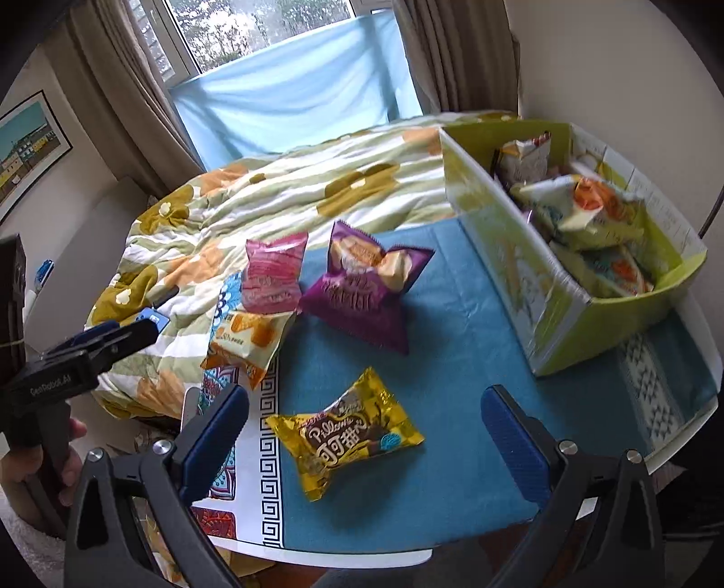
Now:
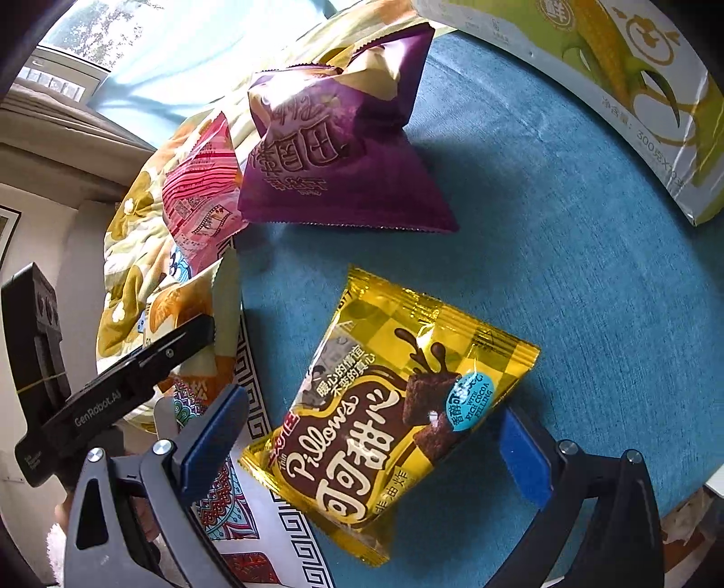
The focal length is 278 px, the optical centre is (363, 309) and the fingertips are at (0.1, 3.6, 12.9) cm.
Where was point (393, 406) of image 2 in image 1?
[364, 429]
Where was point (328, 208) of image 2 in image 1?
[352, 326]
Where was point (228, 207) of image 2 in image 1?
[292, 295]
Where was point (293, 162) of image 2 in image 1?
[347, 302]
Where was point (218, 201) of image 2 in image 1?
[288, 288]
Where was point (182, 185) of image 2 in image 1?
[269, 267]
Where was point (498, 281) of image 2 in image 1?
[417, 384]
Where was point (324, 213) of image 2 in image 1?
[349, 326]
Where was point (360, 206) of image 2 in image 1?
[368, 332]
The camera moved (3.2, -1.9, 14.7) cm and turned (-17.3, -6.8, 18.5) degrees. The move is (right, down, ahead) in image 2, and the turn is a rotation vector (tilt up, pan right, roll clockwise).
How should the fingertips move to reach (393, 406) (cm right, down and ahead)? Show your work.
Same point in image 1: (364, 429)
Lens distortion: too large to triangulate
Depth by eye ≈ 9.0 cm
Right of the camera ≈ 1.0 cm
Down from the camera ≈ 3.3 cm
From the fingertips = (right, down, depth) - fingertips = (1.0, 3.3, 9.0) - (0.1, 3.6, 12.9) = (0.9, -0.3, -3.9) cm
Would closing now pinch that exact spot? maybe
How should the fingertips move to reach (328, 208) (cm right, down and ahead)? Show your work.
Same point in image 1: (352, 326)
Lens distortion: small
With the camera's turn undone = (352, 326) rotated by (17.3, 6.8, -18.5) degrees = (377, 239)
Shift in x = 377 - 328 = 49 px
Pixels from centre = 377 - 363 = 14 px
Depth = (focal length * move right - pixels from centre * move ahead) / shift = (278 * 3.2 - 14 * 14.7) / 49 = (889.6 - 205.8) / 49 = 683.8 / 49 = 14.0 cm
Right of the camera ≈ -1.8 cm
Down from the camera ≈ -5.4 cm
From the fingertips = (right, down, depth) - fingertips = (-1.8, -5.4, 14.0) - (0.1, 3.6, 12.9) = (-1.9, -9.0, 1.1) cm
Would closing now pinch that exact spot? no
